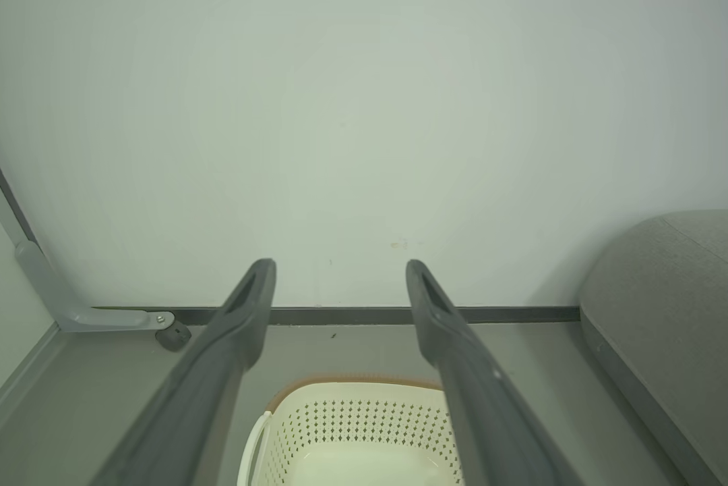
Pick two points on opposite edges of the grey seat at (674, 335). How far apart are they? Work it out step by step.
True size ≈ 40.0 cm
Edge pixels: (674, 213), (674, 462)
Size in the image = 462 - 213 = 249 px
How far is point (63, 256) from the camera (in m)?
0.630
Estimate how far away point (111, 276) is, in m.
0.661
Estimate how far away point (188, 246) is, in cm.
62.3
